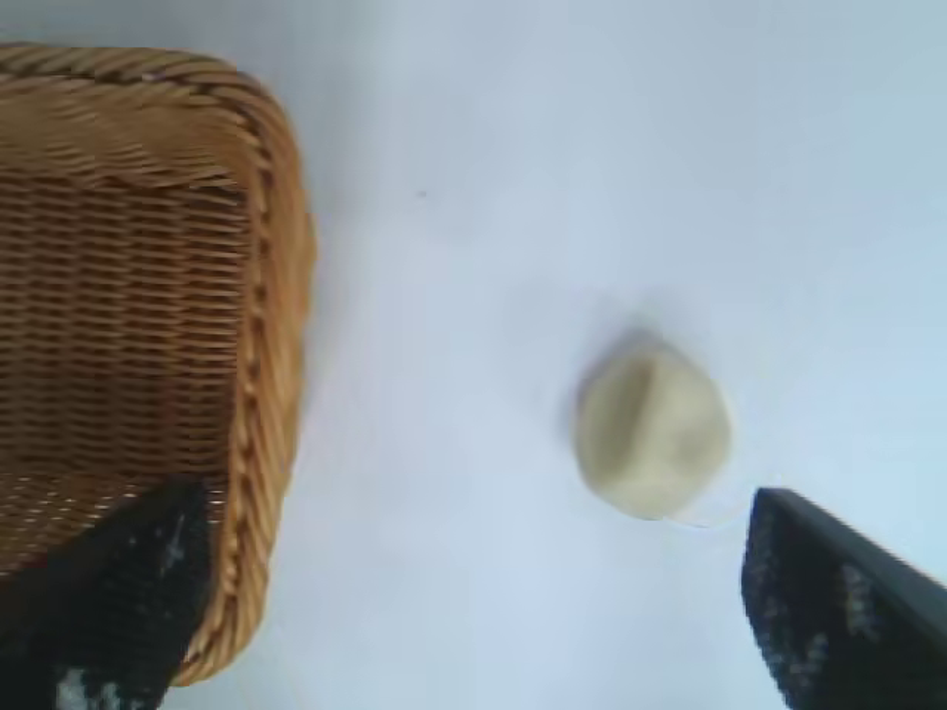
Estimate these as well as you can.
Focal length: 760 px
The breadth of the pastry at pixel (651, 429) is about 2.5 inches.
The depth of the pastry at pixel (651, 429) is 11.1 inches.
